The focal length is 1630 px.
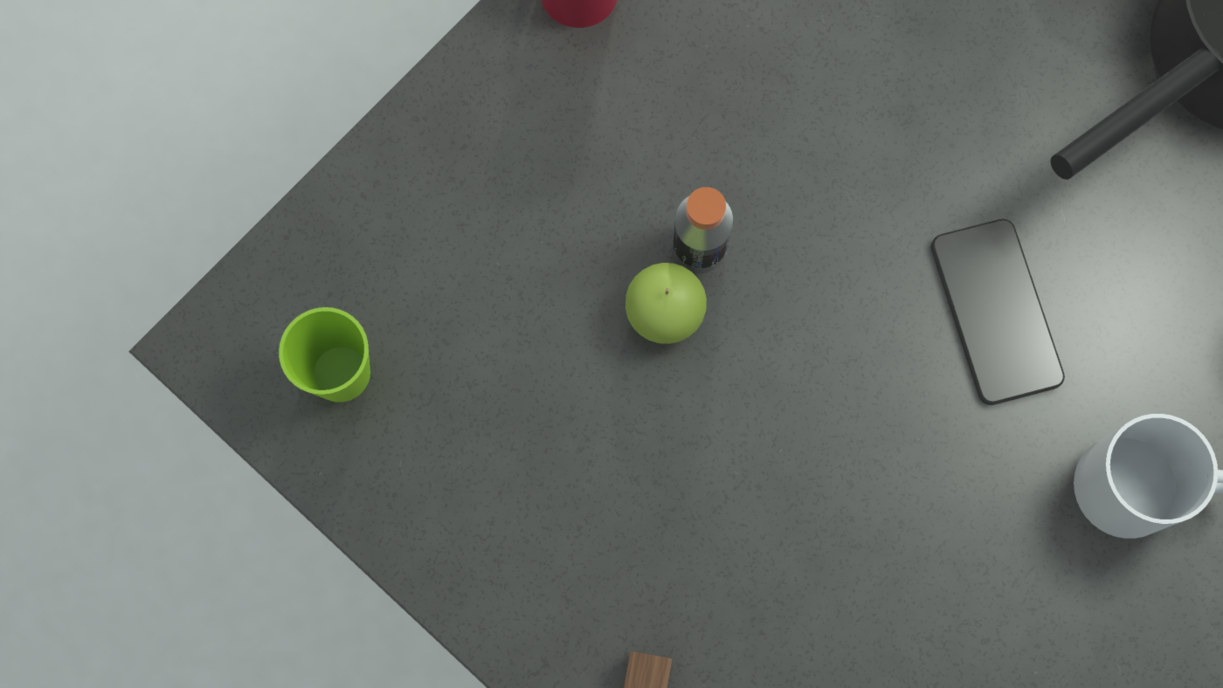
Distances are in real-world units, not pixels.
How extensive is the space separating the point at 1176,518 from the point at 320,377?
67.7cm

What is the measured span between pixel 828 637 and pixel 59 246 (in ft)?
4.333

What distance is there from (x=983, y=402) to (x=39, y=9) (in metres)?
1.522

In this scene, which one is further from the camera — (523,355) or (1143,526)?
(523,355)

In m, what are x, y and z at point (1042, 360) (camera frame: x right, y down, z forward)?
(0.347, 0.013, 1.310)

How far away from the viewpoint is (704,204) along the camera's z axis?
1239mm

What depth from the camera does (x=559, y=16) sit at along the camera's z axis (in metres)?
1.377

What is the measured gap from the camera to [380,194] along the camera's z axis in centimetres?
135.5

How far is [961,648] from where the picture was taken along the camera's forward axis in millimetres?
1264

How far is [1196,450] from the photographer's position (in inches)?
48.49

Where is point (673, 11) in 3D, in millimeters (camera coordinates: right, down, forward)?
(53, -284, 1393)

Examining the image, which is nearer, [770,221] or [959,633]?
[959,633]

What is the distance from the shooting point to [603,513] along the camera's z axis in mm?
1290

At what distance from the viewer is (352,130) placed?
1368 mm

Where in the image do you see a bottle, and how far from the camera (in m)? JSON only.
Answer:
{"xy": [702, 230], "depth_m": 1.251}

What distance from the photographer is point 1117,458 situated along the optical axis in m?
1.295

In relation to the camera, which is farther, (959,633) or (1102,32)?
(1102,32)

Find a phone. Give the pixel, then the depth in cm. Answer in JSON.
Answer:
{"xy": [997, 312], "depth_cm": 132.0}

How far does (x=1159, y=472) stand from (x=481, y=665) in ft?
1.824
